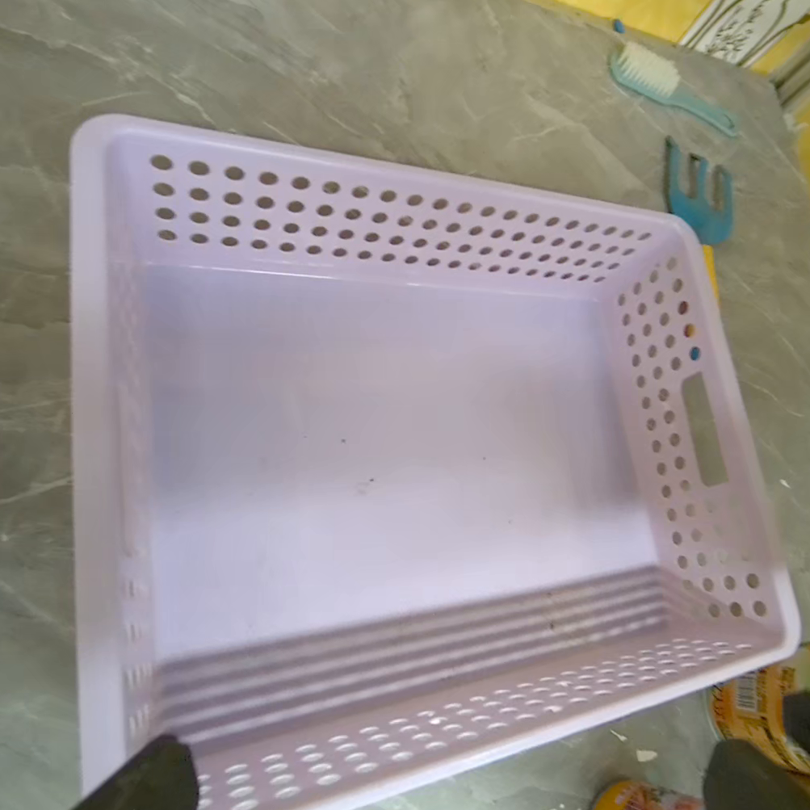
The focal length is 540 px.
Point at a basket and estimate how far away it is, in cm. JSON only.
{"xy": [430, 539], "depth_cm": 31.3}
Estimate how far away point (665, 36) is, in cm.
58.0
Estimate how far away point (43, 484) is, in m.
0.244
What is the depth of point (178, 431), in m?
0.271
